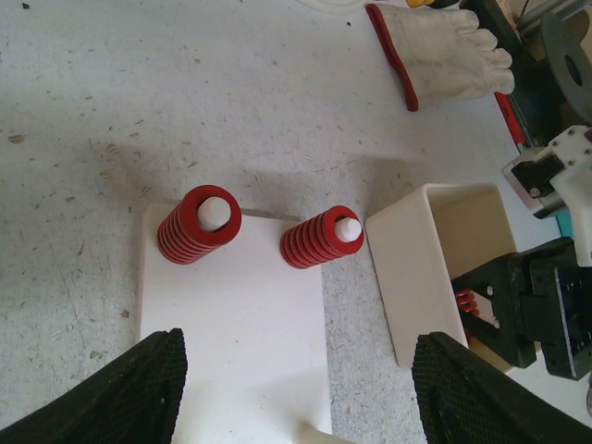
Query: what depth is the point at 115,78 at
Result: 22.7 cm
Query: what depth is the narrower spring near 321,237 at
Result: 20.8 cm
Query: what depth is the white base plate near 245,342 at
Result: 21.6 cm
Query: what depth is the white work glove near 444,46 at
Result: 44.3 cm
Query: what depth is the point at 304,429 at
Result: 22.0 cm
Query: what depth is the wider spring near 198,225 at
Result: 16.4 cm
